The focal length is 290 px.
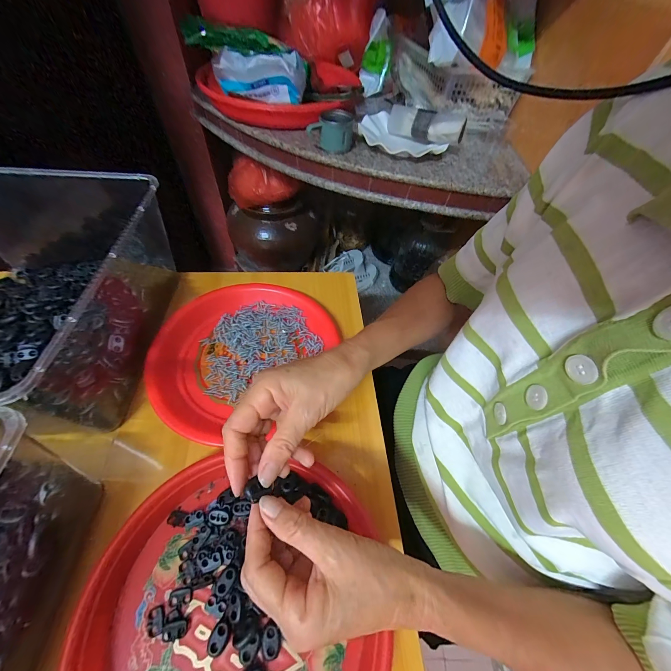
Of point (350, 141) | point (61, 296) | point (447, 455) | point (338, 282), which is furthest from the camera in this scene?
point (350, 141)

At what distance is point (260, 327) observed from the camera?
405mm

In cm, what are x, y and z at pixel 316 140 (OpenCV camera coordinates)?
(-3.5, -36.7, 54.0)

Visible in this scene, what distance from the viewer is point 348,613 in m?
0.173

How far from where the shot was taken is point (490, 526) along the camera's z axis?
28.4 centimetres

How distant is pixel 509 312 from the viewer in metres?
0.216

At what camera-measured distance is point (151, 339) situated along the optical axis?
13.64 inches

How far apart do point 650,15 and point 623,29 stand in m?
0.028

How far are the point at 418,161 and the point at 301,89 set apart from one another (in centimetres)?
26.7

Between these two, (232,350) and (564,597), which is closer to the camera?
(564,597)

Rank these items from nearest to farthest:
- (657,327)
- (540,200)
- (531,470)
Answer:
(657,327)
(531,470)
(540,200)

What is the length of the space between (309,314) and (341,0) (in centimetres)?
76.0

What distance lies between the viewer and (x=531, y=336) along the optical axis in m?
0.208

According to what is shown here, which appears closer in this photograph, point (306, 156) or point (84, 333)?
point (84, 333)

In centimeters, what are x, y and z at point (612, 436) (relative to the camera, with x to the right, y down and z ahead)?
(14.8, 5.4, 15.3)

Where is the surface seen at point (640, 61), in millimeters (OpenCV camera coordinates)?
(492, -442, 461)

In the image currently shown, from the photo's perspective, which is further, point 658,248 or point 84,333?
point 84,333

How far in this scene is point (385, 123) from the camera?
2.050ft

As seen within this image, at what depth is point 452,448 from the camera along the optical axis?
0.988ft

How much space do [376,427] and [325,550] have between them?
0.172 meters

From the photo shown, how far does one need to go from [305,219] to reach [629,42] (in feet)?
2.449

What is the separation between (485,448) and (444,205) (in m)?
0.468

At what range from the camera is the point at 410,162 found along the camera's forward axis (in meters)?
0.558
